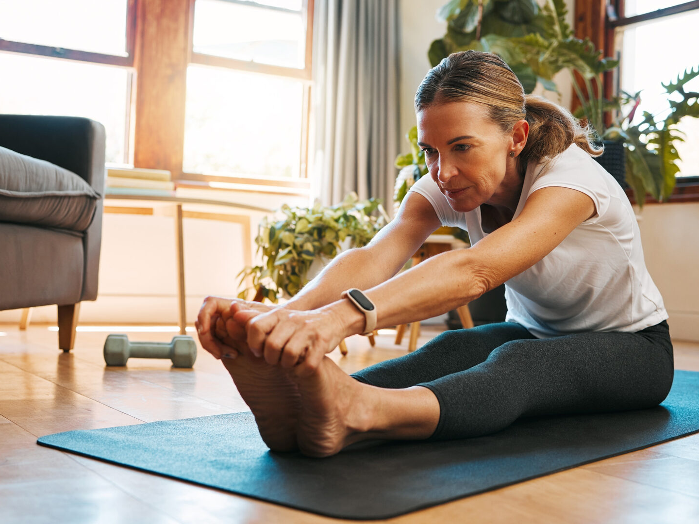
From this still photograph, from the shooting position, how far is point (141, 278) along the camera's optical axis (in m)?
3.65

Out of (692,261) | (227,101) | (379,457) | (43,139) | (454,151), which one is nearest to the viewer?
(379,457)

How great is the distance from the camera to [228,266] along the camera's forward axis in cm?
389

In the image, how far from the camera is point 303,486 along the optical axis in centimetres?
84

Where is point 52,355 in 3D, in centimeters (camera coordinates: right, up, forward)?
(-88, -28, 220)

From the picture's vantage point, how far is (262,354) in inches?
31.7

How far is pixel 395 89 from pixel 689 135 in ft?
5.26

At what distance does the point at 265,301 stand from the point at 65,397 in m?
1.62

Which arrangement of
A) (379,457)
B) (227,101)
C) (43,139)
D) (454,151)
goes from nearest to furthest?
1. (379,457)
2. (454,151)
3. (43,139)
4. (227,101)

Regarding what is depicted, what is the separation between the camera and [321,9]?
13.2 feet

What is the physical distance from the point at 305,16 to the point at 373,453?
3628mm

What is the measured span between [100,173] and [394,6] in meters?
2.51

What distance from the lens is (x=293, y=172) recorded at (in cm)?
425

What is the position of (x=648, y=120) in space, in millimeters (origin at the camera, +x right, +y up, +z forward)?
(1284, 609, 3093)

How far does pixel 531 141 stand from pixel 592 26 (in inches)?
117

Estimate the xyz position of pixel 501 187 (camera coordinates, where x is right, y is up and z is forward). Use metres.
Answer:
(0.27, 0.13, 1.30)

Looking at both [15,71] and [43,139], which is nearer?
[43,139]

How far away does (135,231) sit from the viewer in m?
3.65

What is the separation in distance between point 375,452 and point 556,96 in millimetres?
3390

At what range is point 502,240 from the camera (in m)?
1.03

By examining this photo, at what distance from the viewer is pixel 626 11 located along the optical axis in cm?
381

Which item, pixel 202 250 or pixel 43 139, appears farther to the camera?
pixel 202 250
